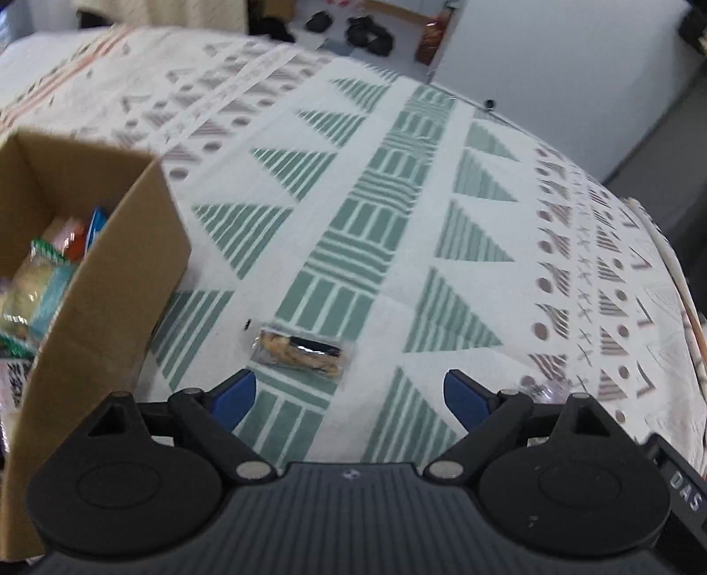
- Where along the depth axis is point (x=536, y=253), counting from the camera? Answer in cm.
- around 26.7 centimetres
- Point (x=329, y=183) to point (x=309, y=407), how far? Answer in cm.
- around 17.4 centimetres
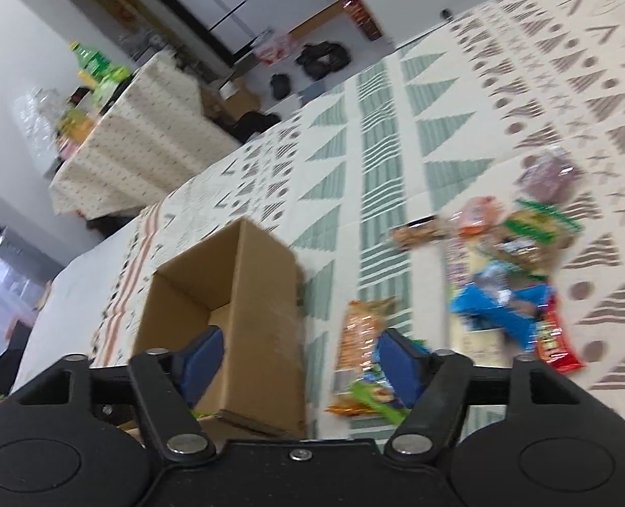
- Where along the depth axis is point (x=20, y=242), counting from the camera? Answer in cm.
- around 177.9 centimetres
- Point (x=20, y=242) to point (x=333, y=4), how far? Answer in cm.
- around 253.4 centimetres
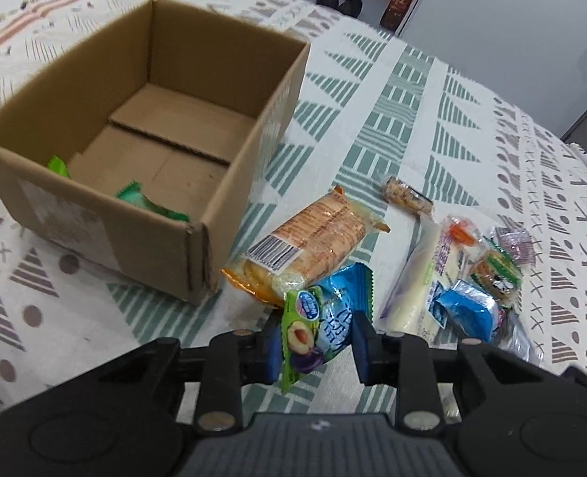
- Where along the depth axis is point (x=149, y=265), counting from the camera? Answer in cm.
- around 16.5 centimetres
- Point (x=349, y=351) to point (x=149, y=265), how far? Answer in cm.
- around 13.7 centimetres
